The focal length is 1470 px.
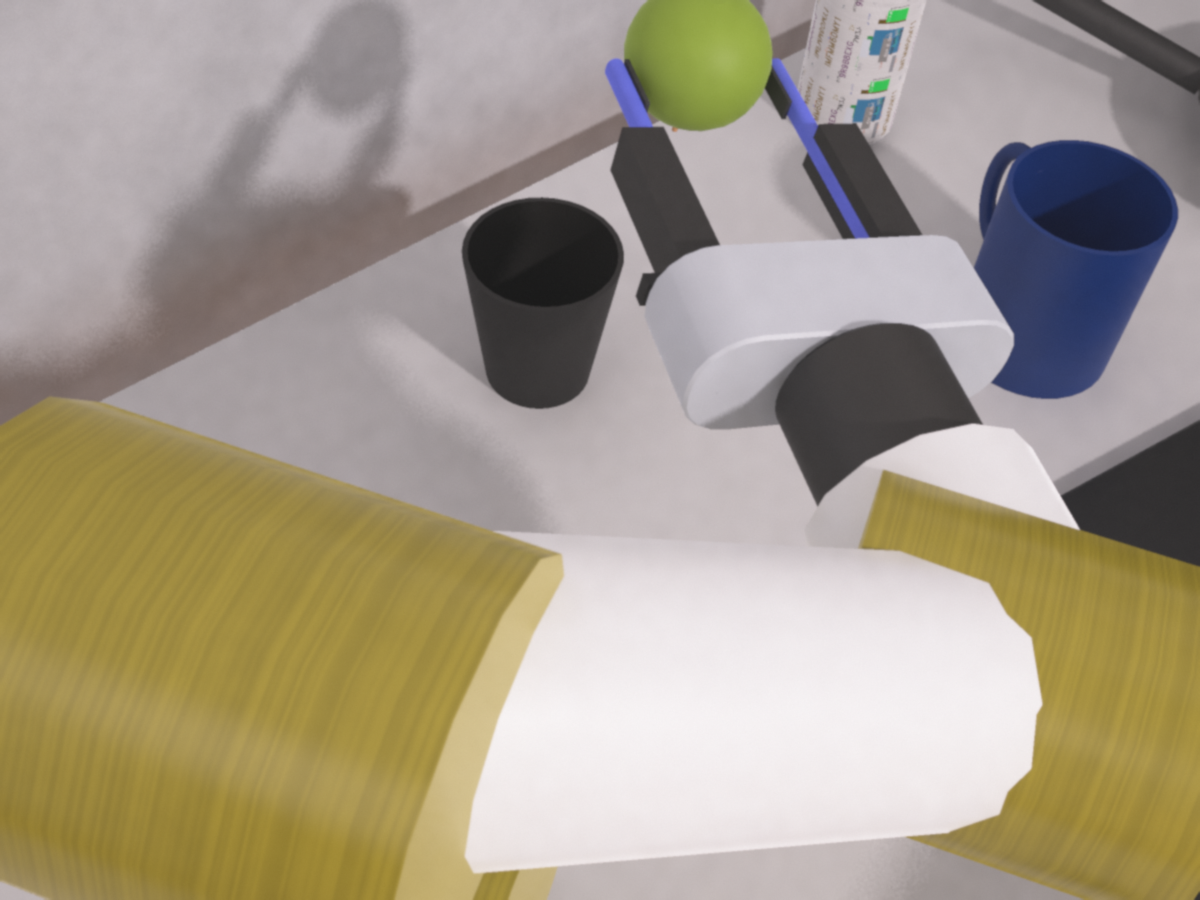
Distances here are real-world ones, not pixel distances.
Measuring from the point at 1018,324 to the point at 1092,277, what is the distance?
5.4 cm

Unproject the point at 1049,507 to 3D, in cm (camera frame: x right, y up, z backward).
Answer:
(13.5, -1.7, -44.3)

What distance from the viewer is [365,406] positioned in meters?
0.807

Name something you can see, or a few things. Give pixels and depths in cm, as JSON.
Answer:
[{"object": "cup", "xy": [540, 273], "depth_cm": 81.8}]

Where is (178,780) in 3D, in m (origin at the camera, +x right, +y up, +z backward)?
(-0.076, -0.060, -0.266)

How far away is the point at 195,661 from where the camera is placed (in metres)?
0.270

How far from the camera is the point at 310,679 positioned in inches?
10.52

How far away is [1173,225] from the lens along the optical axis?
77.1 cm

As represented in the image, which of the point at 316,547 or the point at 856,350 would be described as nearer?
the point at 316,547

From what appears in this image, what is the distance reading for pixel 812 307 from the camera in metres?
0.496

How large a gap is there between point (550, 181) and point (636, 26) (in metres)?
0.339

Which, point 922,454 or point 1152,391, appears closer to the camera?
point 922,454

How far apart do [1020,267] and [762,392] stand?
13.19 inches

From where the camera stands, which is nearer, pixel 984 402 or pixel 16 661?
pixel 16 661

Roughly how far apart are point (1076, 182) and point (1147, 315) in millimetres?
112

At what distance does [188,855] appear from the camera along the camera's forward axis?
0.269m

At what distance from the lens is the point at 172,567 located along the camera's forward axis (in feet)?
0.916

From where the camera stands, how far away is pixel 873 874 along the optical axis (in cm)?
65.8
